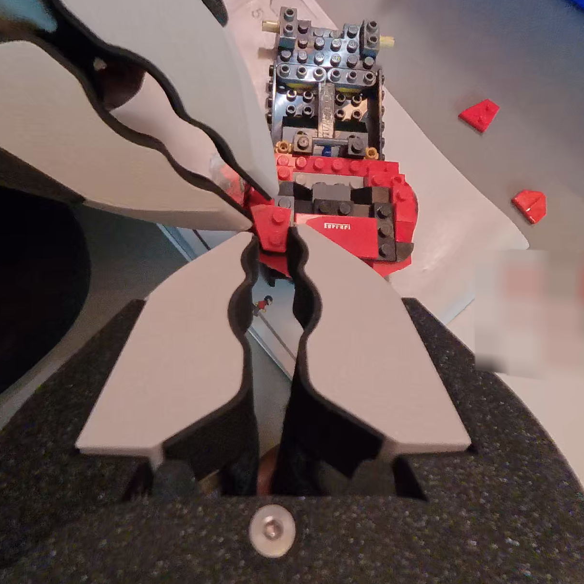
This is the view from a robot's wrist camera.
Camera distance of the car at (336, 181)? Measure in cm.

~16.7 cm

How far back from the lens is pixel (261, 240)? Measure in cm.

~14.2 cm

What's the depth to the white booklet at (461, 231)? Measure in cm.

~18.8 cm

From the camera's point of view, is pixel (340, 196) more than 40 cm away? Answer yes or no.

no

